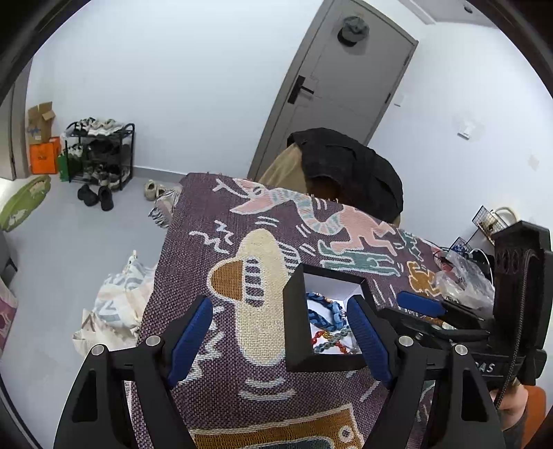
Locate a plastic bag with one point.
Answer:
[463, 280]

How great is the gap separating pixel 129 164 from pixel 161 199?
4.914 feet

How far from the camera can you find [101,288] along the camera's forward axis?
39.6 centimetres

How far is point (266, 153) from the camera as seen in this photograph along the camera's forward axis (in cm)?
160.6

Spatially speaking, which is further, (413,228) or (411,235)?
(413,228)

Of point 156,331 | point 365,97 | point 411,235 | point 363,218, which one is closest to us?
point 156,331

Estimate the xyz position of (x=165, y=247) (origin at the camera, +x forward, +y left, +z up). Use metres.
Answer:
(0.251, 0.148, -0.009)

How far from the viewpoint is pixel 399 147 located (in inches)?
50.66

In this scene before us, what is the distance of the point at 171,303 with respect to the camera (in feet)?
0.65

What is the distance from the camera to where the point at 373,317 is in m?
0.09

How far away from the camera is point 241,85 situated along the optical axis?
1206 millimetres

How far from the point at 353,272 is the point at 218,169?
1.56 m

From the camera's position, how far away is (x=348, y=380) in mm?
211

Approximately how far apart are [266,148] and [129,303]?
1527 mm

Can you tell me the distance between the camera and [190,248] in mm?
273

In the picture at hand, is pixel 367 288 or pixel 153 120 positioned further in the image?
pixel 153 120

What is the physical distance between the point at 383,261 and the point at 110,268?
4.054ft

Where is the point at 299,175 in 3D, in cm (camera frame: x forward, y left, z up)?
(62.2, -6.3, 19.5)
